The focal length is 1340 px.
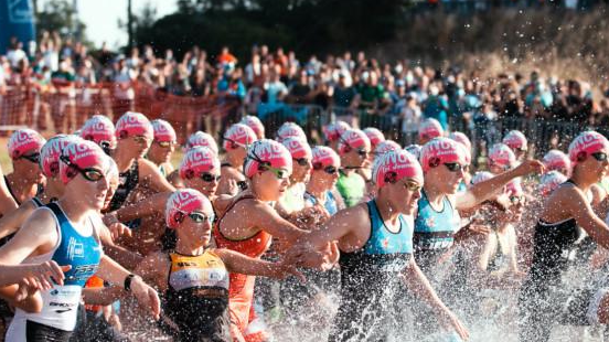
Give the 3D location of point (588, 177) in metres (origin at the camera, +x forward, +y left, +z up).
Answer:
(9.09, -1.95, -0.04)

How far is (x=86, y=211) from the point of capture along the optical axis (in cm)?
638

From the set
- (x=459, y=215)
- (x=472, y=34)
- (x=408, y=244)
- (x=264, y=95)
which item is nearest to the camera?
(x=408, y=244)

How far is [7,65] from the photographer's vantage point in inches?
957

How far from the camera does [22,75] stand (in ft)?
77.1

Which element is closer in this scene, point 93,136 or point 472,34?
point 93,136

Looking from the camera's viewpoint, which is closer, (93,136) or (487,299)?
(93,136)

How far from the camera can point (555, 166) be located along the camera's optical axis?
11.3 m

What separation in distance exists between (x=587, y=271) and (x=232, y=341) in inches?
134

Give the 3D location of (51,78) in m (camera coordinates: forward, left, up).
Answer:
(23.84, 4.44, 1.62)

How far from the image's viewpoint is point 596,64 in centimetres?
3961

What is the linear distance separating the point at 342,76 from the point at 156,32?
22.6 meters

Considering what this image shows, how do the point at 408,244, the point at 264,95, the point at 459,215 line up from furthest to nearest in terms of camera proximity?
1. the point at 264,95
2. the point at 459,215
3. the point at 408,244

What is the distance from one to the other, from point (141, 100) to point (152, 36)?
2100 cm

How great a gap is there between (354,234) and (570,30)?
3491cm

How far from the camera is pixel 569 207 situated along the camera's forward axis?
8.94m

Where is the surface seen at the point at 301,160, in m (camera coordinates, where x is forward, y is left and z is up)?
(8.99, 0.02, 0.07)

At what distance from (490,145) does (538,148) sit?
98cm

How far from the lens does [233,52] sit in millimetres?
42594

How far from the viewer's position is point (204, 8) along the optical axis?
4881 cm

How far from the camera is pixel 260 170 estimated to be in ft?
25.0

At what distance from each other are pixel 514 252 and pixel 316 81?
1218 centimetres

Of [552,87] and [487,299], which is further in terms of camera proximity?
[552,87]
